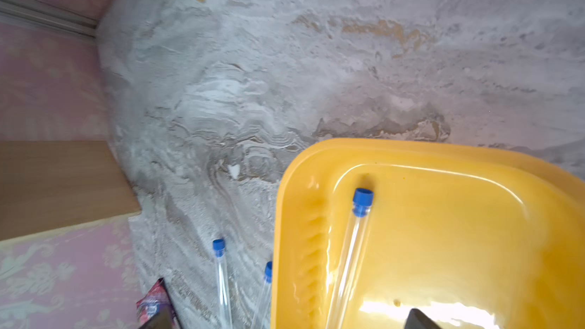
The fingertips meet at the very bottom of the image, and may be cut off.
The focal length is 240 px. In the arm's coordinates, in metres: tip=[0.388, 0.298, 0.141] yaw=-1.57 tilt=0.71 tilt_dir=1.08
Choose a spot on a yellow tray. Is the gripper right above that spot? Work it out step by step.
Yellow tray: pixel (494, 240)
Going straight down, the gripper lands at: (379, 236)
Offset right in the image ≈ 0.070 m
Offset up in the image ≈ 0.013 m
Image right, in the arm's axes = (cos(yaw), sin(yaw)) = (cos(-1.57), sin(-1.57)) = (0.001, -1.000)
Image up, in the arm's axes = (-sin(yaw), cos(yaw)) = (1.000, 0.001)
Move = offset right × image right + offset up × image up = 0.070 × (0.001, -1.000) + 0.013 × (1.000, 0.001) = (0.013, -0.070) m
Target = tip + move = (0.388, 0.298) + (0.013, -0.070) = (0.401, 0.228) m
Distance to move = √(0.013² + (-0.070)²) = 0.071 m
Lined up (within 0.02 m)? 0.071 ≥ 0.02, so no
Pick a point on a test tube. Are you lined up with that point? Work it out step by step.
Test tube: pixel (363, 199)
Going straight down, the gripper lands at: (379, 236)
Offset right in the image ≈ -0.011 m
Offset up in the image ≈ 0.030 m
Image right, in the arm's axes = (cos(yaw), sin(yaw)) = (cos(-1.57), sin(-1.57)) = (0.001, -1.000)
Image up, in the arm's axes = (-sin(yaw), cos(yaw)) = (1.000, 0.001)
Move = offset right × image right + offset up × image up = -0.011 × (0.001, -1.000) + 0.030 × (1.000, 0.001) = (0.030, 0.011) m
Target = tip + move = (0.388, 0.298) + (0.030, 0.011) = (0.418, 0.309) m
Distance to move = √(0.030² + 0.011²) = 0.032 m
Lined up (within 0.02 m)? 0.032 ≥ 0.02, so no
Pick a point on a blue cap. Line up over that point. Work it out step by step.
Blue cap: pixel (219, 244)
Going straight down, the gripper lands at: (379, 236)
Offset right in the image ≈ -0.205 m
Offset up in the image ≈ -0.054 m
Image right, in the arm's axes = (cos(yaw), sin(yaw)) = (cos(-1.57), sin(-1.57)) = (0.001, -1.000)
Image up, in the arm's axes = (-sin(yaw), cos(yaw)) = (1.000, 0.001)
Move = offset right × image right + offset up × image up = -0.205 × (0.001, -1.000) + (-0.054) × (1.000, 0.001) = (-0.054, 0.205) m
Target = tip + move = (0.388, 0.298) + (-0.054, 0.205) = (0.334, 0.503) m
Distance to move = √((-0.054)² + 0.205²) = 0.212 m
Lined up before the move (within 0.02 m)? 0.212 ≥ 0.02, so no
